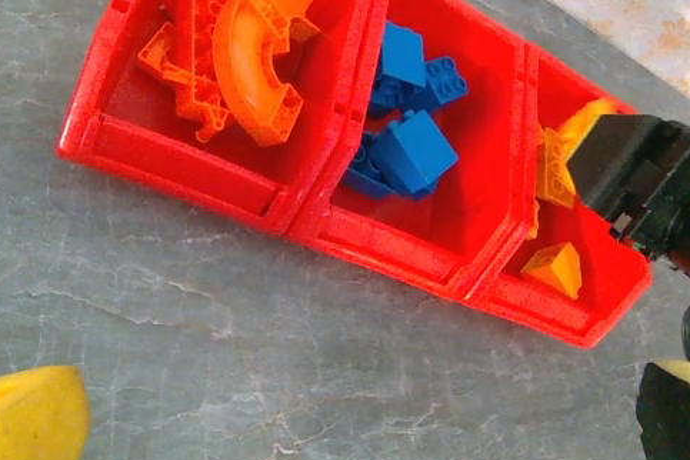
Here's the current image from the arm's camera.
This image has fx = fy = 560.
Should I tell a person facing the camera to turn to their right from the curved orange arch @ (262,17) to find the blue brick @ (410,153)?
No

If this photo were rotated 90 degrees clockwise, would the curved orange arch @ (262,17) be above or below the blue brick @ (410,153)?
Above

